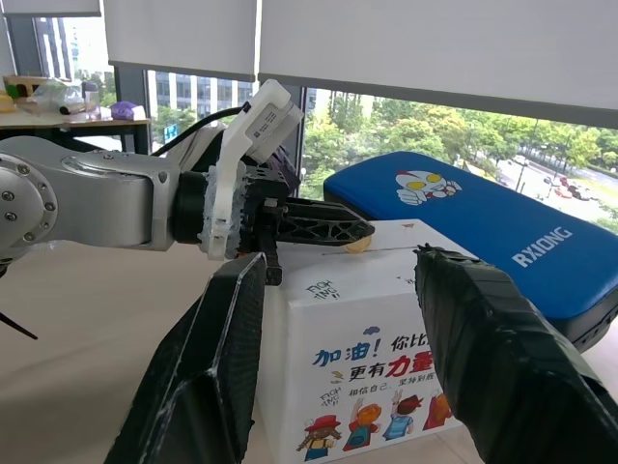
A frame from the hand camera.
pixel column 536, row 247 z-depth: 0.369 m
depth to pixel column 379, row 204: 0.469 m
depth at pixel column 367, row 345: 0.240 m
pixel column 192, row 181 range from camera: 0.239 m
pixel column 499, row 319 z distance from camera: 0.064 m
pixel column 536, row 247 ↔ pixel column 379, row 204 distance: 0.175 m
closer one (pixel column 244, row 123, pixel column 492, row 441): pixel column 492, row 441
